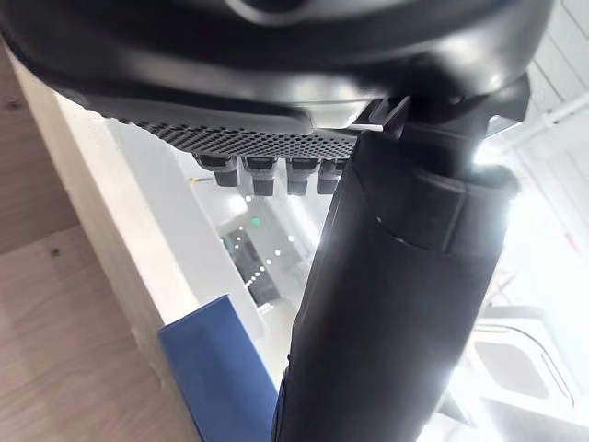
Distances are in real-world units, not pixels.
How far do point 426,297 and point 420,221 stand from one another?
14 mm

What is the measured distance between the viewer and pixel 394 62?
0.138ft

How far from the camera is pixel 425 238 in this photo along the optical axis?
0.156 feet

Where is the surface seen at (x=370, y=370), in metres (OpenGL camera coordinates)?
(0.013, -0.027, -0.055)

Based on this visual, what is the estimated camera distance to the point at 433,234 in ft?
0.154

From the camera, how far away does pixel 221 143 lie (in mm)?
87

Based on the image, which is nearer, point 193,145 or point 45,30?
point 45,30

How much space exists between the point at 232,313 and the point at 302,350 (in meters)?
0.074

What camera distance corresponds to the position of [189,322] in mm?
123

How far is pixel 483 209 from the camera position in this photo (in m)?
0.046

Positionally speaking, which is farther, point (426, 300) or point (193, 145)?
point (193, 145)

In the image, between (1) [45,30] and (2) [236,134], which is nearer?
(1) [45,30]

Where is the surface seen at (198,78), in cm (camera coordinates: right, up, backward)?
(-1.7, 2.5, -4.4)

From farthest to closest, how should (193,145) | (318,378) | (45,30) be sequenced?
(193,145)
(318,378)
(45,30)

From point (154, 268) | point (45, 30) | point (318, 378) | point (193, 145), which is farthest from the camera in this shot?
point (154, 268)

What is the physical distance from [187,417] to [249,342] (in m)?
0.038

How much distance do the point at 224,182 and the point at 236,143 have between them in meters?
0.070

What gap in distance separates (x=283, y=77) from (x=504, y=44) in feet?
0.110

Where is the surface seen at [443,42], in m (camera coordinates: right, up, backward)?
(0.020, 0.027, -0.039)

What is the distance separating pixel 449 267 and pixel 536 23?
38 mm

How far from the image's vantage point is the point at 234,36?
0.038 metres

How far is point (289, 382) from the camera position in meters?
0.070

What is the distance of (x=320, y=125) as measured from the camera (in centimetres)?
6.1
